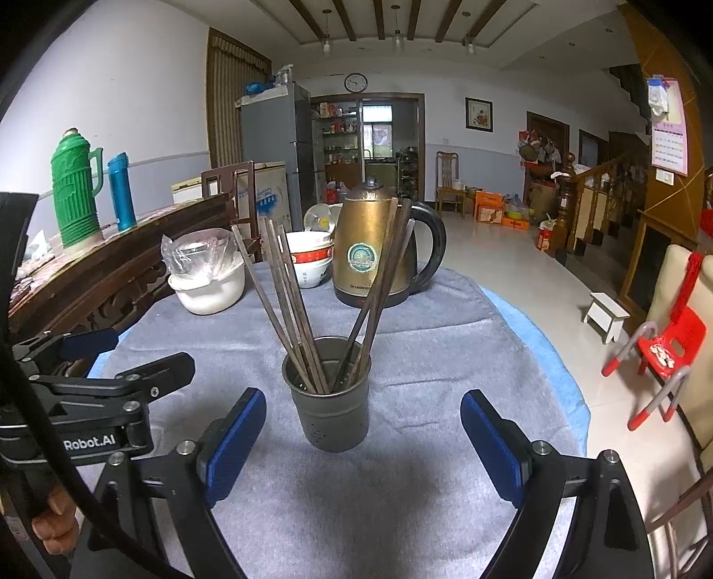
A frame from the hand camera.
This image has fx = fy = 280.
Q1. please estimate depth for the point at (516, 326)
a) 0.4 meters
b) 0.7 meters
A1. a

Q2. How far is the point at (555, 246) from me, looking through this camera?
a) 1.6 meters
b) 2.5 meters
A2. b

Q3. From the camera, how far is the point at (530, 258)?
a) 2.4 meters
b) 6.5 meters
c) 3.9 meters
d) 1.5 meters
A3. a

